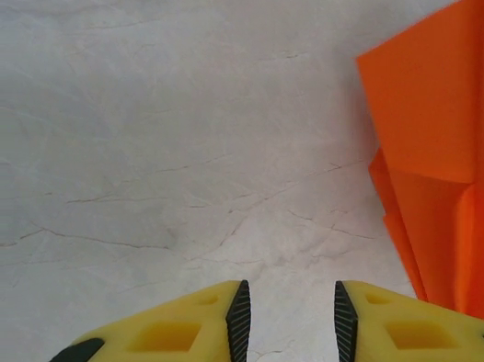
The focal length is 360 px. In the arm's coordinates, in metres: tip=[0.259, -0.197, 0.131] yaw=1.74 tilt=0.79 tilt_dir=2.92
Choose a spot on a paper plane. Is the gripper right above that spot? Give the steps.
Paper plane: pixel (460, 172)
Where the gripper would land: (216, 280)
Gap right in the image ~ 0.113 m
Gap up in the image ~ 0.053 m
Image right, in the arm's axes = (cos(yaw), sin(yaw)) = (cos(1.74), sin(1.74)) = (-0.168, 0.986)
Image up, in the arm's axes = (-sin(yaw), cos(yaw)) = (-0.986, -0.168)
Move = gap right * image right + gap up * image up = 0.113 * (-0.168, 0.986) + 0.053 * (-0.986, -0.168) = (-0.071, 0.103) m
Goal = tip + move = (0.259, -0.197) + (-0.071, 0.103) = (0.188, -0.094) m
Length of the move = sqrt((-0.071)**2 + 0.103**2) = 0.125 m
Lined up (within 0.02 m)? 0.125 >= 0.02, so no
